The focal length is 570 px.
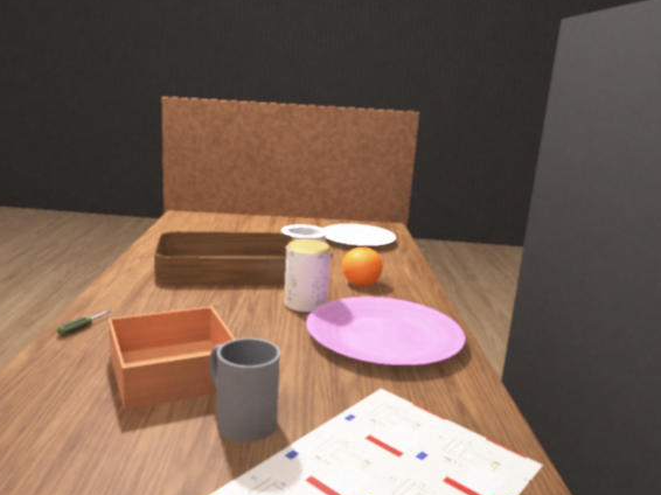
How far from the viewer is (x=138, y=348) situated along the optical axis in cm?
79.1

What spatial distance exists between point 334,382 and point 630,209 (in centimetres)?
73.7

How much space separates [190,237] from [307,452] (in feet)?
2.27

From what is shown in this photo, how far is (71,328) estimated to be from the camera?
825 millimetres

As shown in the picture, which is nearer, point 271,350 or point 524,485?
point 524,485

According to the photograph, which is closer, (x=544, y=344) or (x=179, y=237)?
(x=179, y=237)

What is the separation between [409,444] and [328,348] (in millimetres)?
237

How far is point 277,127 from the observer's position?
4.994ft

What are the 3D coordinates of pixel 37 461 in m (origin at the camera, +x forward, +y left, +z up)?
(0.564, 0.290, -0.213)

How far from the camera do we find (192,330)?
2.691 ft

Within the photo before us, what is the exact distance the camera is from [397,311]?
0.97 meters

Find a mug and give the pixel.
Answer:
(245, 388)

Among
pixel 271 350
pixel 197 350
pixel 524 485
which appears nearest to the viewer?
pixel 524 485

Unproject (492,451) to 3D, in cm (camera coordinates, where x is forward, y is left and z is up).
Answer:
(63.4, -17.7, -22.3)

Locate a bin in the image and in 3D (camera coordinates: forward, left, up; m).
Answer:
(221,267), at (1.050, 0.201, -0.037)

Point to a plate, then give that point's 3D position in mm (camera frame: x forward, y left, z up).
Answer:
(359, 235), at (1444, -71, 31)

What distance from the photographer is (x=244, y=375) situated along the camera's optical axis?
0.59m

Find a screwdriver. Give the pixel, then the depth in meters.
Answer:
[77, 323], 0.836 meters

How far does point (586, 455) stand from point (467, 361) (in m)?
0.61

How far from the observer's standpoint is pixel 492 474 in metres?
0.60

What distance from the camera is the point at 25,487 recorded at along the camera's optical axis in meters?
0.53
